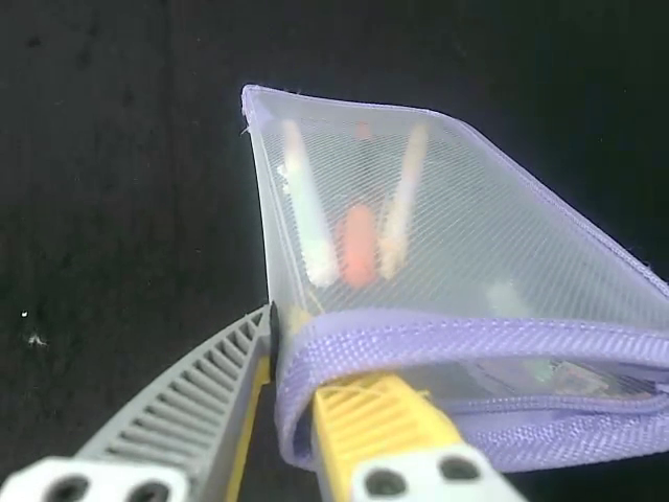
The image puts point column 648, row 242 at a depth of 271 millimeters.
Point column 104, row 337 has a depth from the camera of 284 millimeters.
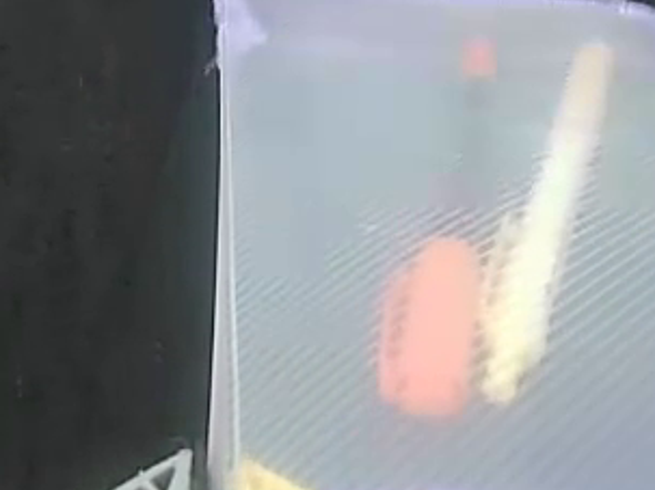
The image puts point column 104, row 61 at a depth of 280 millimeters.
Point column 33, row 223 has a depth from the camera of 260 millimeters.
